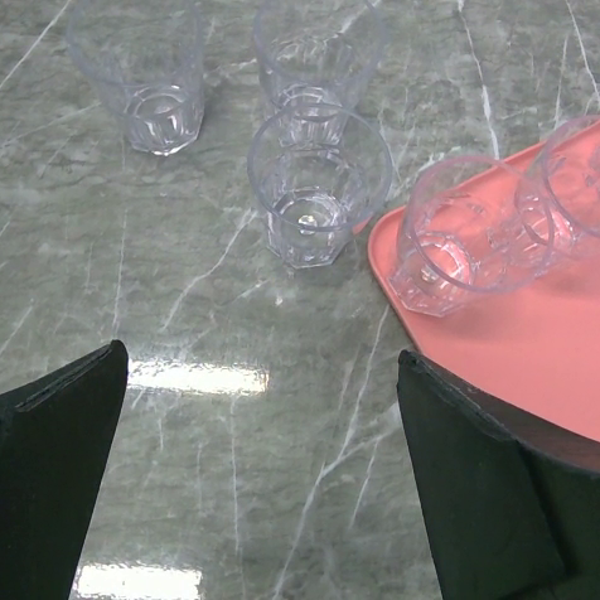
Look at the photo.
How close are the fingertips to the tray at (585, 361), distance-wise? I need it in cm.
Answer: 29.9 centimetres
